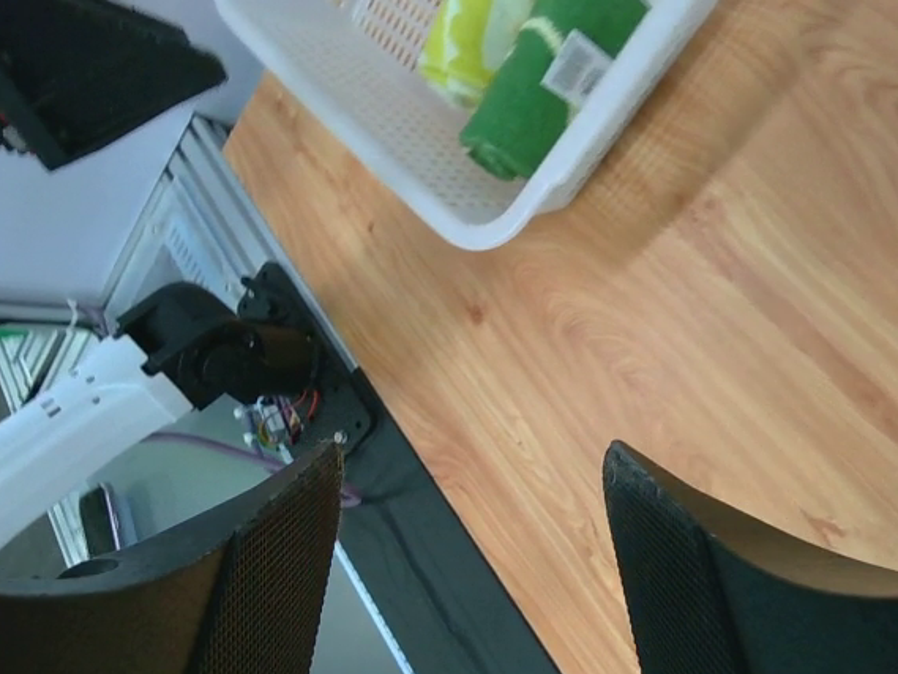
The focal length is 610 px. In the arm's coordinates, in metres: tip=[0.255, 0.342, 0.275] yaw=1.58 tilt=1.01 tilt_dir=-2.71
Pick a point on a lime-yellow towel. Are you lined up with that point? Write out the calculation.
Lime-yellow towel: pixel (472, 35)
Where the gripper would land if lowered straight down: (712, 417)
Error right in the image ≈ -0.123 m
Error up in the image ≈ 0.236 m
Image right, in the arm's axes = (cos(yaw), sin(yaw)) = (cos(1.58), sin(1.58)) = (-0.009, 1.000)
Image up, in the arm's axes = (-sin(yaw), cos(yaw)) = (-1.000, -0.009)
Move = error right · image right + error up · image up = -0.123 · (-0.009, 1.000) + 0.236 · (-1.000, -0.009) = (-0.235, -0.125) m
Goal = tip + move = (0.255, 0.342) + (-0.235, -0.125) = (0.020, 0.217) m
Length of the move = √((-0.235)² + (-0.125)²) = 0.266 m
Lined up (within 0.02 m)? 0.266 ≥ 0.02, so no
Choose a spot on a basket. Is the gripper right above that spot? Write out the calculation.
Basket: pixel (343, 54)
Where the gripper would land if lowered straight down: (712, 417)
Error right in the image ≈ -0.265 m
Error up in the image ≈ 0.282 m
Image right, in the arm's axes = (cos(yaw), sin(yaw)) = (cos(1.58), sin(1.58)) = (-0.009, 1.000)
Image up, in the arm's axes = (-sin(yaw), cos(yaw)) = (-1.000, -0.009)
Move = error right · image right + error up · image up = -0.265 · (-0.009, 1.000) + 0.282 · (-1.000, -0.009) = (-0.280, -0.268) m
Goal = tip + move = (0.255, 0.342) + (-0.280, -0.268) = (-0.025, 0.074) m
Length of the move = √((-0.280)² + (-0.268)²) = 0.388 m
Lined up (within 0.02 m)? 0.388 ≥ 0.02, so no
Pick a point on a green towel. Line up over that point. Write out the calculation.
Green towel: pixel (521, 117)
Where the gripper would land if lowered straight down: (712, 417)
Error right in the image ≈ -0.082 m
Error up in the image ≈ 0.170 m
Image right, in the arm's axes = (cos(yaw), sin(yaw)) = (cos(1.58), sin(1.58)) = (-0.009, 1.000)
Image up, in the arm's axes = (-sin(yaw), cos(yaw)) = (-1.000, -0.009)
Move = error right · image right + error up · image up = -0.082 · (-0.009, 1.000) + 0.170 · (-1.000, -0.009) = (-0.169, -0.084) m
Goal = tip + move = (0.255, 0.342) + (-0.169, -0.084) = (0.086, 0.258) m
Length of the move = √((-0.169)² + (-0.084)²) = 0.189 m
Lined up before moving (within 0.02 m)? 0.189 ≥ 0.02, so no
